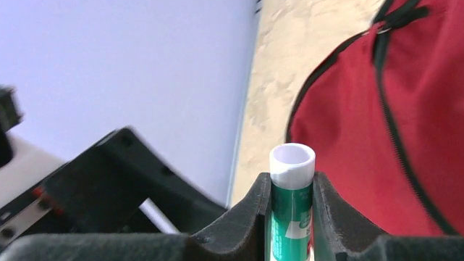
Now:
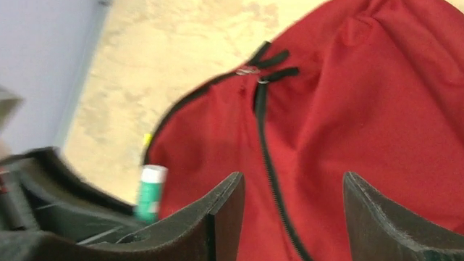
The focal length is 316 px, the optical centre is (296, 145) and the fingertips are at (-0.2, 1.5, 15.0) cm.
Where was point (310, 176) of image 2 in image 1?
[437, 122]
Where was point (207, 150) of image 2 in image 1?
[341, 119]
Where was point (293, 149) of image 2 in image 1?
[414, 93]
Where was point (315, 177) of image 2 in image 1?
[444, 123]
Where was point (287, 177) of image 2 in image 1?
[409, 128]
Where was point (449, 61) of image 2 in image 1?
out of view
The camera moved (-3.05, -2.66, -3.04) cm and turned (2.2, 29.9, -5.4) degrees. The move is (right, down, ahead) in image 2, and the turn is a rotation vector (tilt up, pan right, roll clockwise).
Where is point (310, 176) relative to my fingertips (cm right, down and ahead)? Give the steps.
Match in image 1: (437, 122)
Lens distortion: small
Without the rotation = (437, 122) rotated by (-2.2, -29.9, 5.4) degrees = (265, 141)
Disparity in x = 265 - 310 = -45 px
Pixels from centre = 265 - 296 = -31 px
Depth = (focal length × move right - pixels from centre × move ahead) / disparity = (316 × (-3.05) - (-31) × (-3.04)) / (-45) = (-963.8 - 94.24) / (-45) = -1058.04 / (-45) = 23.5 cm
Right of the camera = (x - centre x) × depth / focal length = (310 - 296) × 23.5 / 316 = 1.0 cm
Down from the camera = (y - centre y) × depth / focal length = (176 - 145) × 23.5 / 316 = 2.3 cm
Offset = (right, down, depth) - fingertips = (1.0, 2.3, 23.5) - (-0.2, 1.5, 15.0) = (1.2, 0.8, 8.5) cm
Between the fingers? no
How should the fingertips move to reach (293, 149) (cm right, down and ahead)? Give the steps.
Match in image 1: (414, 93)
Lens distortion: small
Without the rotation = (414, 93) rotated by (-2.2, -29.9, 5.4) degrees = (247, 111)
Disparity in x = 247 - 293 = -46 px
Pixels from centre = 247 - 296 = -49 px
Depth = (focal length × move right - pixels from centre × move ahead) / disparity = (316 × (-3.05) - (-49) × (-3.04)) / (-46) = (-963.8 - 148.96) / (-46) = -1112.76 / (-46) = 24.2 cm
Right of the camera = (x - centre x) × depth / focal length = (293 - 296) × 24.2 / 316 = -0.2 cm
Down from the camera = (y - centre y) × depth / focal length = (149 - 145) × 24.2 / 316 = 0.3 cm
Offset = (right, down, depth) - fingertips = (-0.2, 0.3, 24.2) - (-0.2, 1.5, 15.0) = (0.0, -1.2, 9.2) cm
Between the fingers? no
